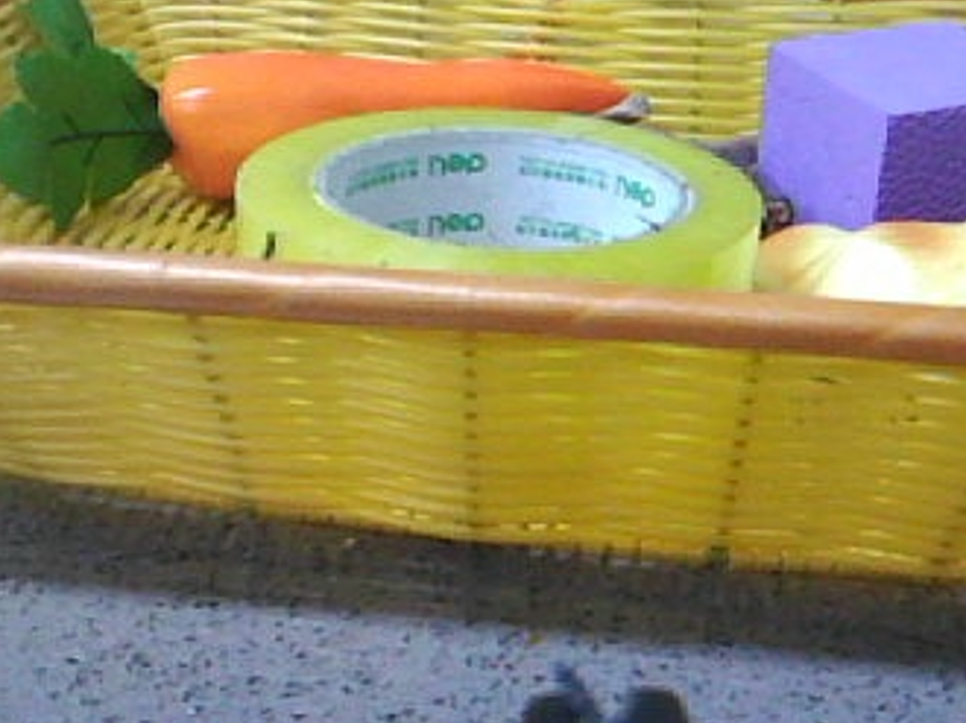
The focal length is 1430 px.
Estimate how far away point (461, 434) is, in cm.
24.4
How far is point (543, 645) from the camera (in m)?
0.258
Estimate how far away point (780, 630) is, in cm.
26.7
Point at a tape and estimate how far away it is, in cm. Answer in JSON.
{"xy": [455, 191], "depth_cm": 34.5}
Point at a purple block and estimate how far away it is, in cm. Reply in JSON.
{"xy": [917, 118], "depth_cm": 35.8}
